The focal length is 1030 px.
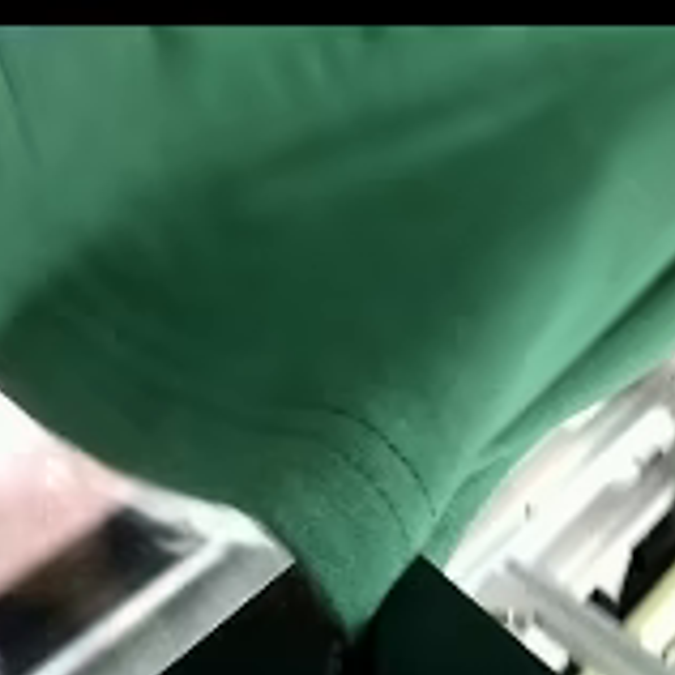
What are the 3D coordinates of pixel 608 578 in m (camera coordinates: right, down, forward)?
(0.197, 0.175, 0.731)

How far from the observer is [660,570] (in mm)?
812

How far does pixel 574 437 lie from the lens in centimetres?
56.3

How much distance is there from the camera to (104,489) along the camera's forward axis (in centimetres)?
28.0

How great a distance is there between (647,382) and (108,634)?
391 millimetres

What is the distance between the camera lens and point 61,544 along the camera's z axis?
0.279 meters

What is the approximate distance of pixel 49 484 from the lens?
0.263 m

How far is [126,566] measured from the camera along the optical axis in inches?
12.06

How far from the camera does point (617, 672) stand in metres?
0.501

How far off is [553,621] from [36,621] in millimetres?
315

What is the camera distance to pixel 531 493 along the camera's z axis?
539mm

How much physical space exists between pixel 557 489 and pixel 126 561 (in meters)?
0.308

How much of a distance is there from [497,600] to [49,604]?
30.2cm

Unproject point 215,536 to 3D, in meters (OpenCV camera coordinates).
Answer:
(-0.040, 0.065, 0.333)

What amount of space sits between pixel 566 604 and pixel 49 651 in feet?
1.011

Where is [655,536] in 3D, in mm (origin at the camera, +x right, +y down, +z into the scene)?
(237, 148, 753)

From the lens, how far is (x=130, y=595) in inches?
12.39
